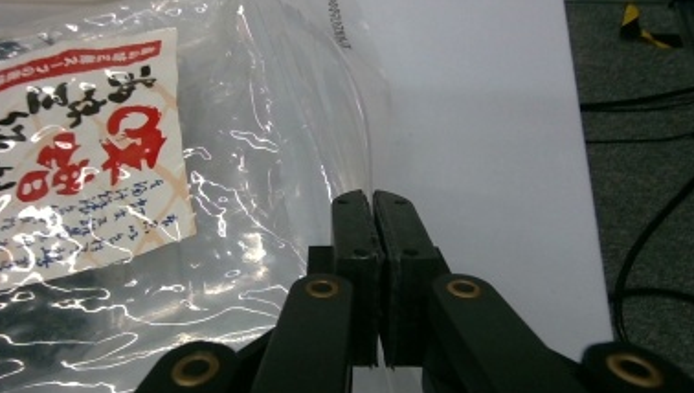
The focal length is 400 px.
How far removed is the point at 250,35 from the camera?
0.557 ft

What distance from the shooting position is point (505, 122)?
14.9 cm

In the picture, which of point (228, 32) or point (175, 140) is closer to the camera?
point (175, 140)

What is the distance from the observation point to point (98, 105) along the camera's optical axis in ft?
0.431

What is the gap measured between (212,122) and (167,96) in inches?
0.90

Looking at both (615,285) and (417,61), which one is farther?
(615,285)

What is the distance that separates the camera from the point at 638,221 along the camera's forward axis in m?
0.839

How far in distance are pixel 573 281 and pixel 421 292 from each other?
6.7cm

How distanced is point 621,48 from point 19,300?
1.258m

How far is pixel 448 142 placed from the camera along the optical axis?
0.146m

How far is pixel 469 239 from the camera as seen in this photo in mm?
128

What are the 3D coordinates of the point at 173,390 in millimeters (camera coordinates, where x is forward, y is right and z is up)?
(50, -22, -25)

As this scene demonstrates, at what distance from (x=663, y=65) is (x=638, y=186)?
0.341 metres

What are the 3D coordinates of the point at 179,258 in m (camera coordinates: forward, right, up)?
(0.134, -0.057, -0.021)

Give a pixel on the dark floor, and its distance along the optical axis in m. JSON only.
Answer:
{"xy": [661, 116], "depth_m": 0.927}

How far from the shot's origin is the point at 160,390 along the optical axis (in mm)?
50

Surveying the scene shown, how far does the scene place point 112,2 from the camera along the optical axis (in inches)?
8.11

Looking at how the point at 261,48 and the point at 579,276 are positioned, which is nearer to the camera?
the point at 579,276
